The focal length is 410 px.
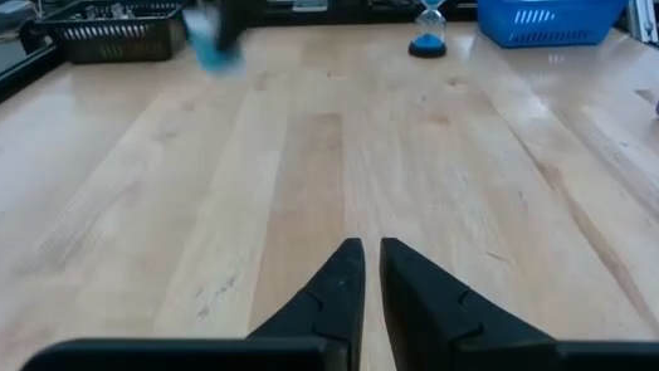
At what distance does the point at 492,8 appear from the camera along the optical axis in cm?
49.3

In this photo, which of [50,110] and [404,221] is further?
[50,110]

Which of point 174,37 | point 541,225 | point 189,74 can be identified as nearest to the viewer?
point 541,225

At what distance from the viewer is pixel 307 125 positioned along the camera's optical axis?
1.154ft

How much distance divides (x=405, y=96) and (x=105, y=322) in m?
0.31

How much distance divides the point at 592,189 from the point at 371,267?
0.17m

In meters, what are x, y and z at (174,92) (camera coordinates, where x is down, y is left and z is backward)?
(-0.096, 0.160, -0.417)

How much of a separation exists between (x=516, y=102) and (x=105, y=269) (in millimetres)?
355

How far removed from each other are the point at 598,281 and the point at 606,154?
0.451 feet

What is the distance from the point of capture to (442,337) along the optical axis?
2.46 inches

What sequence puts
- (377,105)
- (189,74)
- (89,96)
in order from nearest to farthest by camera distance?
(377,105) < (89,96) < (189,74)

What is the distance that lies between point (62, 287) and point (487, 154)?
0.29 meters

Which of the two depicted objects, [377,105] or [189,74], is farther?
[189,74]

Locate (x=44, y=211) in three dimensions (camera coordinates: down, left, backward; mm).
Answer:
(18, 189, -269)

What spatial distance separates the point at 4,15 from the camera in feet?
10.59

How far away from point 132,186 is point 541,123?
32.8 centimetres

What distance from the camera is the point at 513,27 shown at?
470 millimetres

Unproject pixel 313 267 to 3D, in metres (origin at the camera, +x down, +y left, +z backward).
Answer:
(0.044, 0.009, -0.223)

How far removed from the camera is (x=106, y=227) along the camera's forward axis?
0.837ft

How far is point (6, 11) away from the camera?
325.3cm

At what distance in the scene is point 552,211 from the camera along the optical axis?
253mm

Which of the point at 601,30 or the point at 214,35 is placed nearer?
the point at 214,35

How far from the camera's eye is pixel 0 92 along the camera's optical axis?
41.6 centimetres
